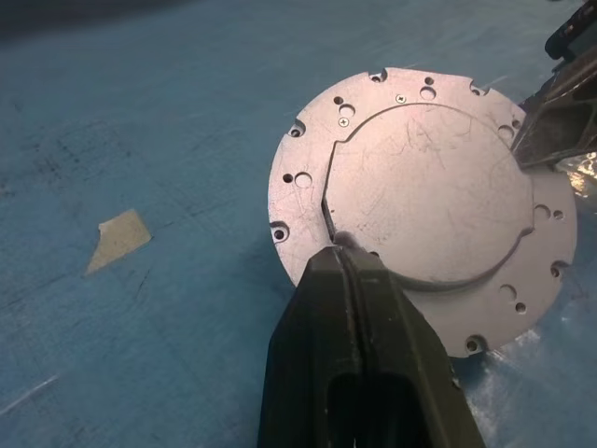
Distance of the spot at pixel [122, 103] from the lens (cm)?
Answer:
Around 25.1 centimetres
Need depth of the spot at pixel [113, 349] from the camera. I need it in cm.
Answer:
Around 13.1 centimetres
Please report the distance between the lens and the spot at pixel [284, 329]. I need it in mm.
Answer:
Around 71 millimetres
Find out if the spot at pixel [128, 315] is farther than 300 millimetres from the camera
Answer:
Nope
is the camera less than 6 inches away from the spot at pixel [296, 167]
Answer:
Yep
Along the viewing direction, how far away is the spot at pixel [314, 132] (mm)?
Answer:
Around 122 millimetres
